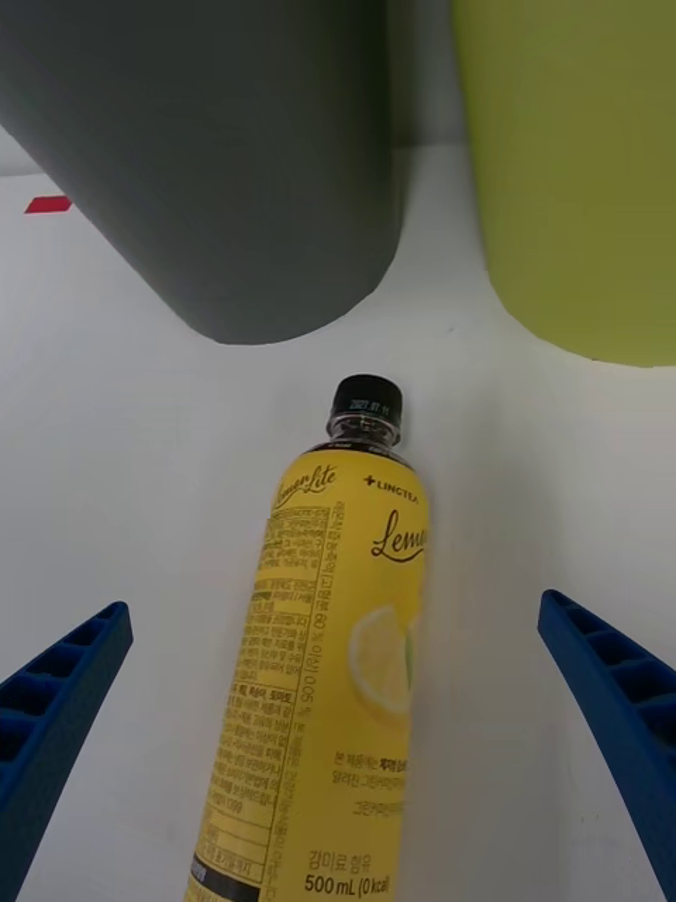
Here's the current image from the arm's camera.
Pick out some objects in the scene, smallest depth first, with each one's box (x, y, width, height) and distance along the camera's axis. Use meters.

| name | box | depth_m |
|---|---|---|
| yellow plastic bottle | [184, 375, 244, 527] | 0.155 |
| yellow-green bin | [453, 0, 223, 366] | 0.162 |
| gray bin | [0, 0, 399, 344] | 0.214 |

